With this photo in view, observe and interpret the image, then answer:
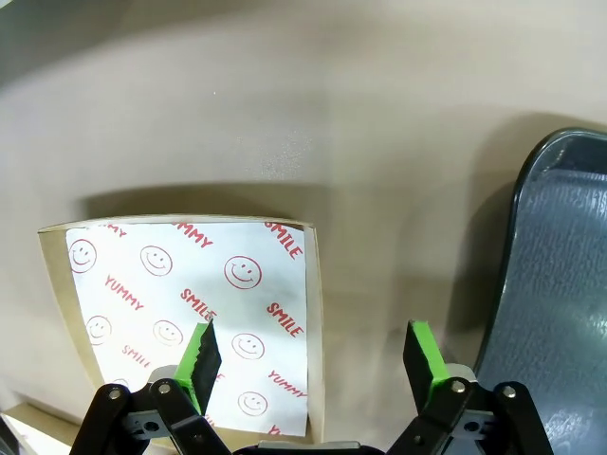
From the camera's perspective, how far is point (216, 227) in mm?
150

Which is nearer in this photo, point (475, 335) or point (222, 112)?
point (222, 112)

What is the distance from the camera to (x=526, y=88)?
117 mm

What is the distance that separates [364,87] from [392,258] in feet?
0.243

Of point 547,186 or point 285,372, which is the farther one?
point 285,372

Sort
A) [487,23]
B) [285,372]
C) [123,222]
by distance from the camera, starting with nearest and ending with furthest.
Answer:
[487,23], [123,222], [285,372]

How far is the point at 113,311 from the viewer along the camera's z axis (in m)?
0.172

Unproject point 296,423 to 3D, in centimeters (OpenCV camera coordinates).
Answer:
(-0.5, 11.8, 19.3)

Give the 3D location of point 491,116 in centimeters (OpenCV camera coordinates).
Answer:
(7.8, -5.0, 12.4)

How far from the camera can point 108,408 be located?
0.078m

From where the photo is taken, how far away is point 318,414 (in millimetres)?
181

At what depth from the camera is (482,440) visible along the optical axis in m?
0.083

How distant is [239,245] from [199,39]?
0.093m

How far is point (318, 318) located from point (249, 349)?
0.044m

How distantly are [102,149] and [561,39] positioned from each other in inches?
8.77

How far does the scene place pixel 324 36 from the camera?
0.120 metres

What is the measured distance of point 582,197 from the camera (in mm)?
126

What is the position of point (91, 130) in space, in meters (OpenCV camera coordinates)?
(-0.104, -0.051, 0.140)

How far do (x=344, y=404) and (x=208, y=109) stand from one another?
17.1 cm

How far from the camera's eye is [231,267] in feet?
0.518

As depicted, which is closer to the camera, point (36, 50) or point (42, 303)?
point (36, 50)

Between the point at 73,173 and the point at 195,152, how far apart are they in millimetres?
74

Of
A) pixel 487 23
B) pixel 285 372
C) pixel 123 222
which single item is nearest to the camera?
pixel 487 23
